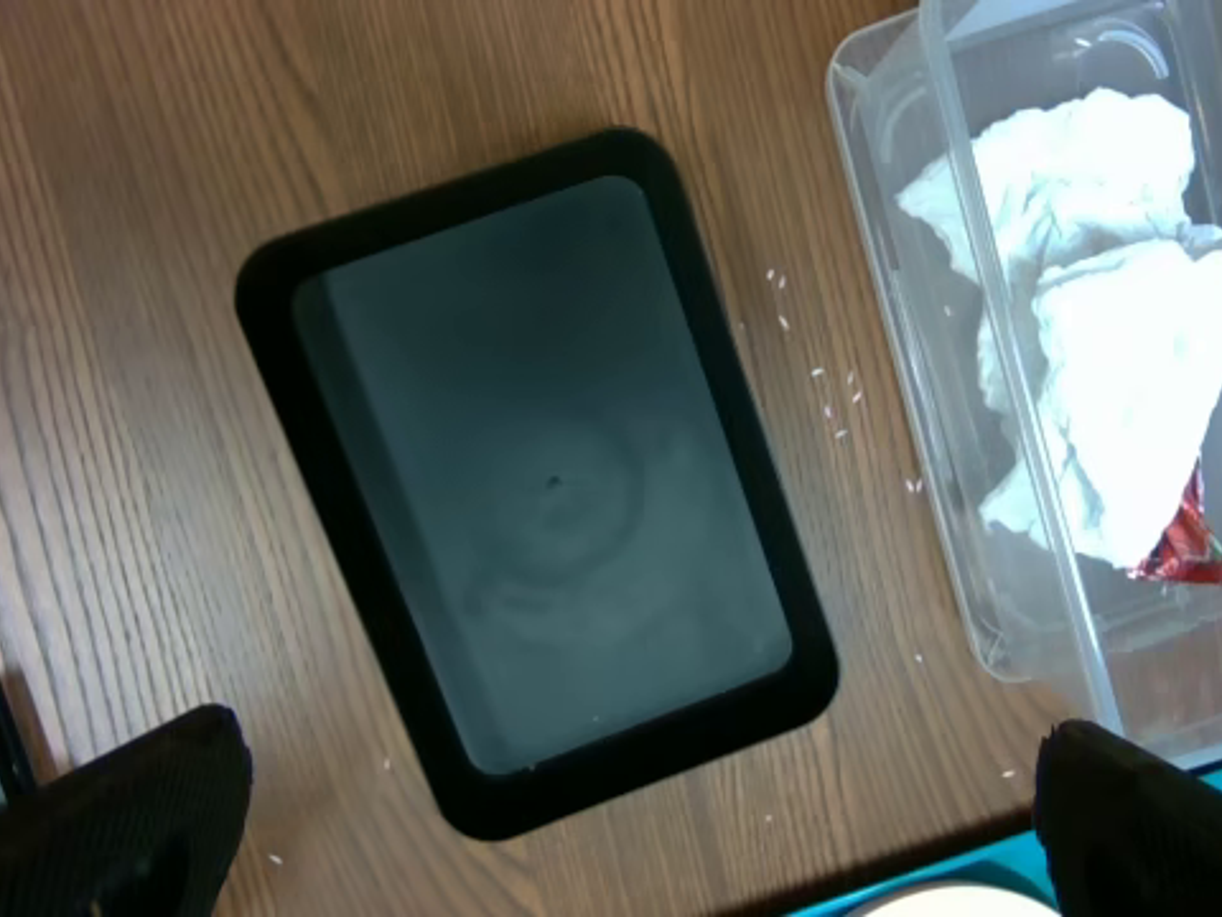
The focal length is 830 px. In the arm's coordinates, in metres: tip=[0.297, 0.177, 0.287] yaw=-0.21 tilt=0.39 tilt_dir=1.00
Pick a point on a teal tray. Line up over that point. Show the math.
Teal tray: at (1004, 864)
Where the gripper would land: (554, 474)
Gap right in the picture ≈ 0.231 m
Gap up in the picture ≈ -0.205 m
Picture right, in the arm's axes = (cos(yaw), sin(yaw)) = (cos(-0.21), sin(-0.21)) = (0.978, -0.208)
Picture up, in the arm's axes = (-sin(yaw), cos(yaw)) = (0.208, 0.978)
Move = gap right × picture right + gap up × picture up = 0.231 × (0.978, -0.208) + (-0.205) × (0.208, 0.978) = (0.183, -0.249) m
Target = tip + move = (0.297, 0.177) + (0.183, -0.249) = (0.480, -0.072) m
Length of the move = √(0.183² + (-0.249)²) = 0.309 m
Lined up before the move (within 0.02 m)? 0.309 ≥ 0.02, so no
